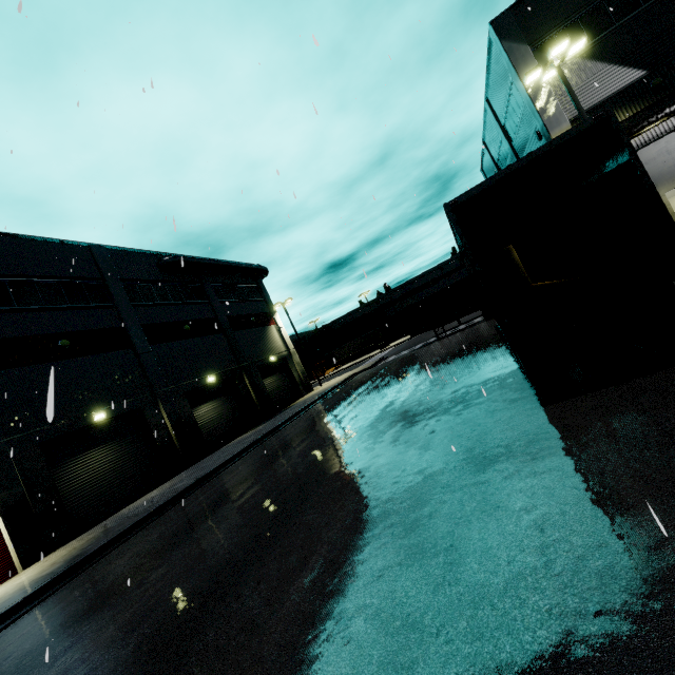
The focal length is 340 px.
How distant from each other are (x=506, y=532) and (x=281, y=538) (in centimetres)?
384

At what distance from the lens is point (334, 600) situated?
3.68m

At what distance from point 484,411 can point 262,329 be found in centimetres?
2759

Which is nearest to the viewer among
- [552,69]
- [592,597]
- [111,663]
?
[592,597]

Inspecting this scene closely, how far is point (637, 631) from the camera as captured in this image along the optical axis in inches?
84.0

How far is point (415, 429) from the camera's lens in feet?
26.6

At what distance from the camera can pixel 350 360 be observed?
6712cm

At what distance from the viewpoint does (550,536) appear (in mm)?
3170

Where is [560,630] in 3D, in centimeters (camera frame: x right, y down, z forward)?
(155, 203, 235)

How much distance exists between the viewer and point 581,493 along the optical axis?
3520 mm

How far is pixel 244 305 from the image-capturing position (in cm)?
3178

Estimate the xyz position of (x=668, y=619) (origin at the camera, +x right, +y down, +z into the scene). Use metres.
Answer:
(2.07, 1.77, 2.12)

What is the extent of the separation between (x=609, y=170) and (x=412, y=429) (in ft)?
21.0

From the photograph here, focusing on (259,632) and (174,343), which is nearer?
(259,632)

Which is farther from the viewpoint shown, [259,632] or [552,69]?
[552,69]

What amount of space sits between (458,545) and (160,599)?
17.0 feet

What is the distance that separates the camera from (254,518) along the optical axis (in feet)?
24.1

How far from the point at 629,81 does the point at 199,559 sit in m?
26.3

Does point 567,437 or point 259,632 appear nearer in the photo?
point 259,632

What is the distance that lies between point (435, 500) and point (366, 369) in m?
27.5

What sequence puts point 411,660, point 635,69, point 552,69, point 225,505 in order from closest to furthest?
point 411,660 < point 225,505 < point 552,69 < point 635,69

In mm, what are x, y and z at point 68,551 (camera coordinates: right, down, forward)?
(-9793, 7762, 12266)

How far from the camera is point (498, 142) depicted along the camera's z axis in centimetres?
2895
